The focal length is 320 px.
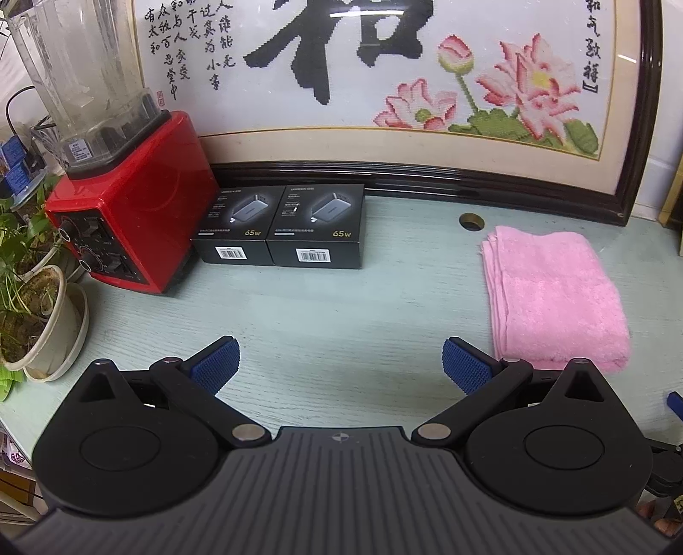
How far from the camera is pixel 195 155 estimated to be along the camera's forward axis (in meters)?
0.352

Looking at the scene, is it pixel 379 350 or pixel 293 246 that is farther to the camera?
pixel 293 246

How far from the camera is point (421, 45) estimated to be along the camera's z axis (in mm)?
300

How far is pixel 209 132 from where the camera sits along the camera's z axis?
42.1 centimetres

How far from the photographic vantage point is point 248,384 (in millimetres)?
283

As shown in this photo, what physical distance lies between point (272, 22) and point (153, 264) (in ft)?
1.069

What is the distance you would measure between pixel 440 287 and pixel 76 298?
1.622 ft

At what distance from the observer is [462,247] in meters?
0.365

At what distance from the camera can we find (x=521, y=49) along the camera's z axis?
26.9 centimetres

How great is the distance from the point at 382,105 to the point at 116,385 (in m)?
0.387

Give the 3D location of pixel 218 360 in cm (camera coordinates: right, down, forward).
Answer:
(-4.7, 3.7, 11.1)

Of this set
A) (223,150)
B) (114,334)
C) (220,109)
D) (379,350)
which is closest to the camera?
(379,350)

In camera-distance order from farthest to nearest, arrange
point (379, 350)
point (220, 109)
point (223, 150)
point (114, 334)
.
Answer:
point (223, 150), point (220, 109), point (114, 334), point (379, 350)

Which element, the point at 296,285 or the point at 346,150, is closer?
the point at 296,285

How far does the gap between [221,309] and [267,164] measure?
216 mm

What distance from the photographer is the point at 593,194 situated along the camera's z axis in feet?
1.120

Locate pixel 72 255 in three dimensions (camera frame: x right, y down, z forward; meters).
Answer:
(-0.430, -0.012, 0.371)

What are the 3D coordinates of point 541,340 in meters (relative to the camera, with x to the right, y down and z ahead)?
(0.182, 0.071, 0.246)

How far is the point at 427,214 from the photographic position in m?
0.406

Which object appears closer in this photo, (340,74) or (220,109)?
(340,74)

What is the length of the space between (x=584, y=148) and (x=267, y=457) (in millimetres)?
469

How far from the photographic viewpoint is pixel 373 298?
333 millimetres

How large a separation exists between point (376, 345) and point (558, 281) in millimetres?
203
